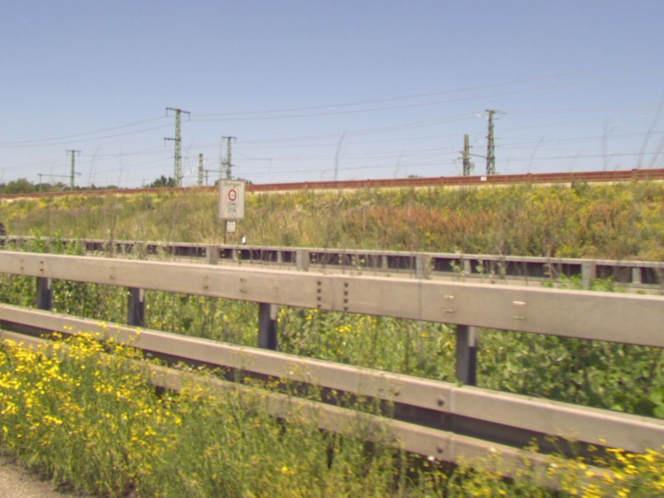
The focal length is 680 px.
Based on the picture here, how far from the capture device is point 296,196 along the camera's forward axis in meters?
42.6

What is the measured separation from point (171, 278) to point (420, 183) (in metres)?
31.9

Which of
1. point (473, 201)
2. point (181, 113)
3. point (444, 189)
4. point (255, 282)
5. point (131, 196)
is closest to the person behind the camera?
point (255, 282)

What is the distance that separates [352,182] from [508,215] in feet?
47.7

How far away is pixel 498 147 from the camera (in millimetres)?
80008

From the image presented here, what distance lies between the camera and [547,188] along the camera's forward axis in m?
33.8

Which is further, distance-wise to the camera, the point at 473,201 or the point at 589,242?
the point at 473,201

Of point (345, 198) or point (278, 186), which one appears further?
point (278, 186)

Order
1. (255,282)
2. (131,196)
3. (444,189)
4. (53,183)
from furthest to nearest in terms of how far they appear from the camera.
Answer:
(131,196)
(444,189)
(255,282)
(53,183)

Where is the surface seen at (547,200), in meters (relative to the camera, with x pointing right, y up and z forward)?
(9.93, 2.20, 31.90)

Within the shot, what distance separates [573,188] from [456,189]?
6.95 metres

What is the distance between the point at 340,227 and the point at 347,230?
2.10ft

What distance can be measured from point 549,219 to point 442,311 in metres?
16.4

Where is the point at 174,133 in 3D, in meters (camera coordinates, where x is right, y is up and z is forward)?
(-16.86, 11.94, 70.65)

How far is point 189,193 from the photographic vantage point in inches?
1918

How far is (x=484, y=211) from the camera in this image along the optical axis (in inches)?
1299

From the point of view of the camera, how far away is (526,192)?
111 feet

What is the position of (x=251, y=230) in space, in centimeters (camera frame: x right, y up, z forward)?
(-453, 101, 3755)

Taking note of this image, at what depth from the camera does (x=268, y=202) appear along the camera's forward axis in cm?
4357

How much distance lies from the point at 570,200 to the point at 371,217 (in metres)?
8.94

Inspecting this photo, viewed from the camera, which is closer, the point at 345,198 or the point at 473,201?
the point at 473,201

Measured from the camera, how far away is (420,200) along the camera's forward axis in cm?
3625

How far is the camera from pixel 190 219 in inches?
1629
